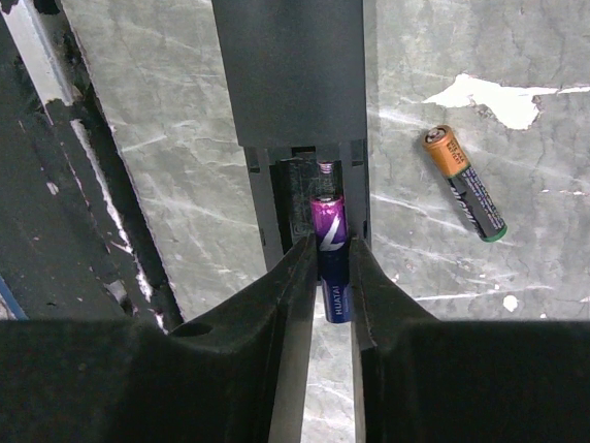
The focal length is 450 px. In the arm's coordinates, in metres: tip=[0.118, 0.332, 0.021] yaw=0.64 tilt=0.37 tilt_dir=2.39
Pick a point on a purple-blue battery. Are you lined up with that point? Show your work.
Purple-blue battery: pixel (331, 247)
Spot straight below the gripper: (332, 249)
Error right in the image ≈ 0.000 m
Error up in the image ≈ 0.003 m
Image right, in the arm's axes = (cos(yaw), sin(yaw)) = (cos(0.64), sin(0.64)) = (0.802, 0.597)
Image up, in the arm's axes = (-sin(yaw), cos(yaw)) = (-0.597, 0.802)
Move = error right × image right + error up × image up = 0.000 × (0.802, 0.597) + 0.003 × (-0.597, 0.802) = (-0.002, 0.002) m
New position = tip + move = (0.118, 0.332) + (-0.002, 0.002) = (0.116, 0.334) m
Length of the move = √((-0.002)² + 0.002²) = 0.003 m
Lined up (within 0.02 m)? 0.003 < 0.02, so yes
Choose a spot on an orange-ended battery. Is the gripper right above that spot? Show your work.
Orange-ended battery: pixel (464, 183)
Spot straight below the gripper: (332, 249)
Error right in the image ≈ 0.041 m
Error up in the image ≈ 0.025 m
Image right, in the arm's axes = (cos(yaw), sin(yaw)) = (cos(0.64), sin(0.64)) = (0.802, 0.597)
Image up, in the arm's axes = (-sin(yaw), cos(yaw)) = (-0.597, 0.802)
Move = error right × image right + error up × image up = 0.041 × (0.802, 0.597) + 0.025 × (-0.597, 0.802) = (0.018, 0.045) m
New position = tip + move = (0.118, 0.332) + (0.018, 0.045) = (0.136, 0.377) m
Length of the move = √(0.018² + 0.045²) = 0.048 m
Lined up (within 0.02 m)? 0.048 ≥ 0.02, so no
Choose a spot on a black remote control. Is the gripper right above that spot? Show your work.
Black remote control: pixel (285, 40)
Spot straight below the gripper: (332, 249)
Error right in the image ≈ -0.010 m
Error up in the image ≈ 0.066 m
Image right, in the arm's axes = (cos(yaw), sin(yaw)) = (cos(0.64), sin(0.64)) = (0.802, 0.597)
Image up, in the arm's axes = (-sin(yaw), cos(yaw)) = (-0.597, 0.802)
Move = error right × image right + error up × image up = -0.010 × (0.802, 0.597) + 0.066 × (-0.597, 0.802) = (-0.047, 0.047) m
New position = tip + move = (0.118, 0.332) + (-0.047, 0.047) = (0.071, 0.379) m
Length of the move = √((-0.047)² + 0.047²) = 0.066 m
Lined up (within 0.02 m)? 0.066 ≥ 0.02, so no
